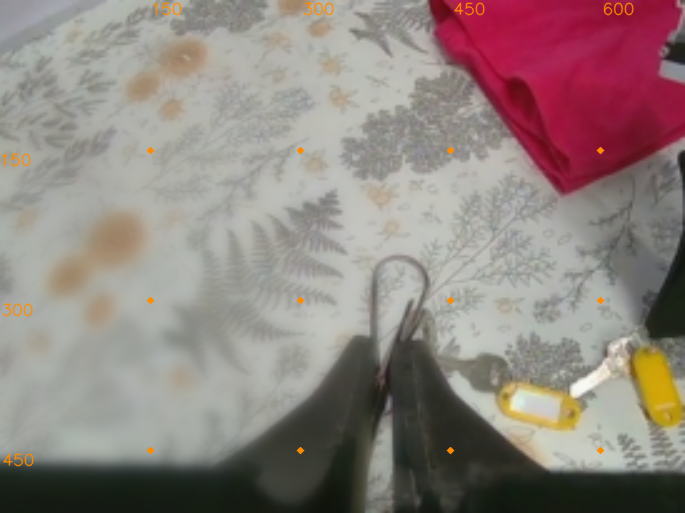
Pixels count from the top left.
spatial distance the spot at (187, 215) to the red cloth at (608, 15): 34.8 centimetres
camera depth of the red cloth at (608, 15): 47.5 centimetres
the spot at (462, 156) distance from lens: 46.4 centimetres
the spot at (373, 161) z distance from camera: 47.5 centimetres
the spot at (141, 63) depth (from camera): 55.5 centimetres
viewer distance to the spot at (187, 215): 48.0 centimetres
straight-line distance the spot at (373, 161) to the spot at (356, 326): 12.9 centimetres
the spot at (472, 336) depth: 40.4 centimetres
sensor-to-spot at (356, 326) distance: 42.0 centimetres
